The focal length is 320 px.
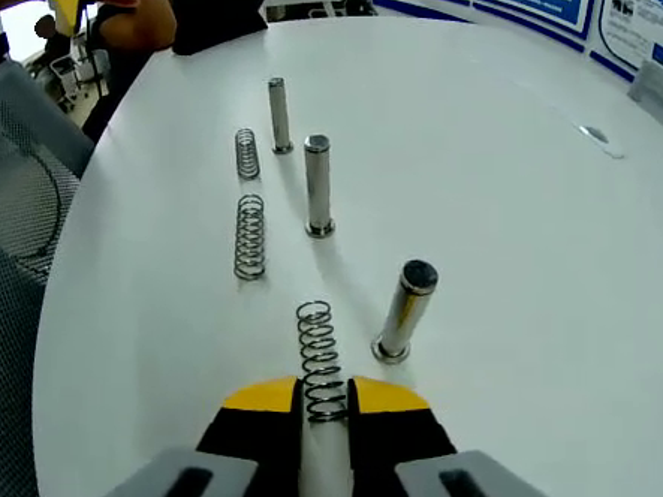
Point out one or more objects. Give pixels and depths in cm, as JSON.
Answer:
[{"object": "white tabletop", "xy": [561, 312], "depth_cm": 14.0}, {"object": "end spring", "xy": [319, 364], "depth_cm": 12.9}, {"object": "end pin", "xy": [404, 307], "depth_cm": 9.6}]

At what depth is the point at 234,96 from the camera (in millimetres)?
313

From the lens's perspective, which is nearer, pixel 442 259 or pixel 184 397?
pixel 184 397

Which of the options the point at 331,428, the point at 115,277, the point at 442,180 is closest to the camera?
the point at 331,428

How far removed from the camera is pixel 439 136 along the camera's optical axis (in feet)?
0.820

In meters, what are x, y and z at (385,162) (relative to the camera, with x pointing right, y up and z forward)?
(0.040, 0.063, 0.223)

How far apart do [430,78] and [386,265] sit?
0.308 m

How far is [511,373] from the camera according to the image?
122 mm

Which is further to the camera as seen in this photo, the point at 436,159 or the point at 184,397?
the point at 436,159

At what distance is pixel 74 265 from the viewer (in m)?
0.161

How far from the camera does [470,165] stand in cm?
22.4

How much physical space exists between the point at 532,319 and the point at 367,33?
1.989 ft

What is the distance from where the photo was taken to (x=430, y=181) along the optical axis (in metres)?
0.209

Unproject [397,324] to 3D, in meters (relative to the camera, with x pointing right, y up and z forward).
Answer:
(0.023, -0.026, 0.105)

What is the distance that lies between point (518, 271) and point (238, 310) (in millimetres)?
153

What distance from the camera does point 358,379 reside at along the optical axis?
111 mm

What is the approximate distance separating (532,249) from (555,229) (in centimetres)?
3.5

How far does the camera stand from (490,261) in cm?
16.4
